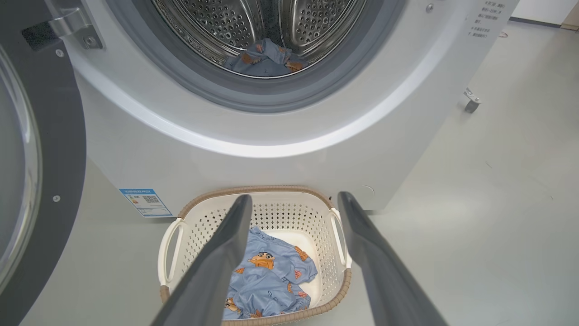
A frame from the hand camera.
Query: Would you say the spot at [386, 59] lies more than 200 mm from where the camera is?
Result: yes
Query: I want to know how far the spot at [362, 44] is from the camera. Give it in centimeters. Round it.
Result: 28 cm
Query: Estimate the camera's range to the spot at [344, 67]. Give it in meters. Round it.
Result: 0.30 m
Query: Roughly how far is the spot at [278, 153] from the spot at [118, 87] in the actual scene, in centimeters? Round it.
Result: 25 cm
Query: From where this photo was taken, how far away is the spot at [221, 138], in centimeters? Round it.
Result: 36 cm
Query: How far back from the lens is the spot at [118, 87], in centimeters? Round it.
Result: 29 cm
